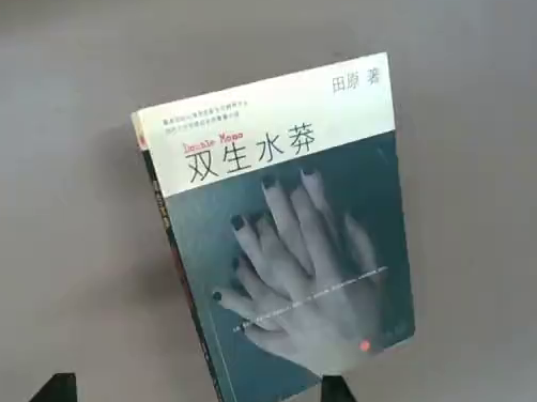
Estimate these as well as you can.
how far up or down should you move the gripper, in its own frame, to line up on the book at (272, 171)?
Up 8.4cm.
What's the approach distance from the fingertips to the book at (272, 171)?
11.5cm.
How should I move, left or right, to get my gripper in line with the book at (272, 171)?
Right.
